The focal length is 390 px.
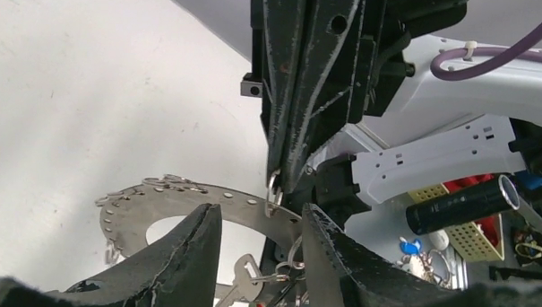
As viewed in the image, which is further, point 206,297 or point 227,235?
point 227,235

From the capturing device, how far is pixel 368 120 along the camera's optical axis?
33.17 inches

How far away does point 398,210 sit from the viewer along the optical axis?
84.1 centimetres

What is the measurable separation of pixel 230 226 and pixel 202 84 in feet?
0.760

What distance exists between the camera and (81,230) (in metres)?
0.423

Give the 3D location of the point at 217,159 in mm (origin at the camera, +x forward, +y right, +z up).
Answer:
(583, -81, -9)

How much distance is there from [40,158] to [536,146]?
1.771ft

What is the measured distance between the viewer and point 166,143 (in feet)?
1.763

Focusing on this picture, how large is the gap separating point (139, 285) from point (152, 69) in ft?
1.793

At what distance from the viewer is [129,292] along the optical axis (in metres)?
0.066

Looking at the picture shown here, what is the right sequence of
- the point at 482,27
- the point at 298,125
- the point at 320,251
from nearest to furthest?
the point at 320,251 → the point at 298,125 → the point at 482,27

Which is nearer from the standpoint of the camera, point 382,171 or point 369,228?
point 382,171

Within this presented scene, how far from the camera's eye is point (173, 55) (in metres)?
0.610

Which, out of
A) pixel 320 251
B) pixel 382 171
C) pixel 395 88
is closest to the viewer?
pixel 320 251

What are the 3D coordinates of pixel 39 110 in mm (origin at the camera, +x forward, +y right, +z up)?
(446, -269, 49)

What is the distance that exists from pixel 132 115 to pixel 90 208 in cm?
14.3

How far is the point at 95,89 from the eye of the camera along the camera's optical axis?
19.77 inches

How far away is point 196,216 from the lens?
4.85 inches

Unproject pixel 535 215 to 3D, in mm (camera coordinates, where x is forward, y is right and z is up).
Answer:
(3113, 2116, -500)

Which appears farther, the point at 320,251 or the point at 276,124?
the point at 276,124

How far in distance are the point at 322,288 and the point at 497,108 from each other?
36.6 cm

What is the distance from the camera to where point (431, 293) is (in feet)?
0.215

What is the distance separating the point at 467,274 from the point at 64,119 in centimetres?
92.3
